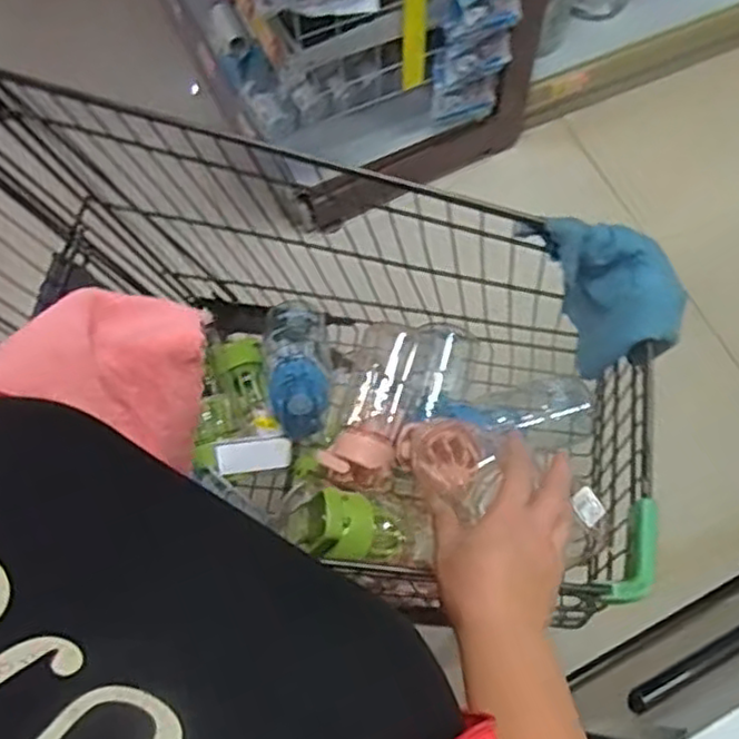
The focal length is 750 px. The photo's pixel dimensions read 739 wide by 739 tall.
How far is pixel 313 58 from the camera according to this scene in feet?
4.264

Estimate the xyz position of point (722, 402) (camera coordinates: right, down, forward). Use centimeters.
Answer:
(59.5, 5.5, 127.0)

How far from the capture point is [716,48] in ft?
6.242

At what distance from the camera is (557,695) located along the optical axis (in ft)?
1.362

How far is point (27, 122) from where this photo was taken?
78.5 centimetres

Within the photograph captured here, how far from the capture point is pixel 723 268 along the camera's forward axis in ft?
5.522

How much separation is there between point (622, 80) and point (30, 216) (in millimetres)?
1490

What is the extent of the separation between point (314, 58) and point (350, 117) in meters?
0.266

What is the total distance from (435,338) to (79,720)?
2.560ft

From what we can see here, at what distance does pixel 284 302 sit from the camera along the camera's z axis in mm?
991

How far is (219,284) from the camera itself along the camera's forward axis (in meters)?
1.010

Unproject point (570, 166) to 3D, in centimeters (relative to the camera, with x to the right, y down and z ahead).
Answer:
(45.7, -46.2, 171.8)

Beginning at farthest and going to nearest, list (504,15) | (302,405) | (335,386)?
(504,15), (335,386), (302,405)

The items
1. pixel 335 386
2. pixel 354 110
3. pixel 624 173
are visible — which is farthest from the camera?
pixel 624 173

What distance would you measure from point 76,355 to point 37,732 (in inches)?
12.94

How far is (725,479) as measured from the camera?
1.318 metres

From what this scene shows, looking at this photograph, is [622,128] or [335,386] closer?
[335,386]

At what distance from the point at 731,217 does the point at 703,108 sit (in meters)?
0.309

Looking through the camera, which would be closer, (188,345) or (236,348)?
(188,345)

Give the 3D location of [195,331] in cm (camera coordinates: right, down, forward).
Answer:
(-11.9, -2.6, 51.4)

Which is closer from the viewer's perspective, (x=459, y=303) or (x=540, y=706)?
(x=540, y=706)

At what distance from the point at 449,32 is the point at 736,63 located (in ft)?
3.335

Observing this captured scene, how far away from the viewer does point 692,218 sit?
5.734 feet
